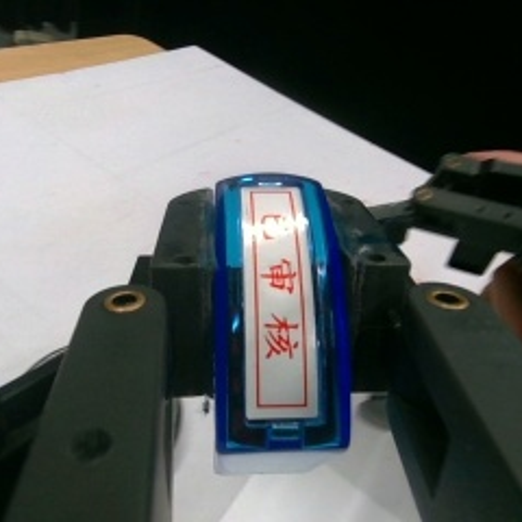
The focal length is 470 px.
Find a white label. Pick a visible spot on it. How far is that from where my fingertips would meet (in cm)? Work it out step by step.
Where the fingertips would meet: pixel (258, 241), depth ≈ 10.8 cm
White label: pixel (279, 340), depth ≈ 8.7 cm
Forward = object depth − fingertip depth = 8.7 − 10.8 = -2.1 cm
Right of the fingertips ≈ 0.3 cm
Down from the fingertips ≈ 1.9 cm
Total distance = √(forward² + right² + down²) = √((-2.1)² + 0.3² + 1.9²) = 2.8 cm
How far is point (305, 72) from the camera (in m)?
0.778
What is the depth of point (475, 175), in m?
0.200
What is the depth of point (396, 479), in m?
0.223
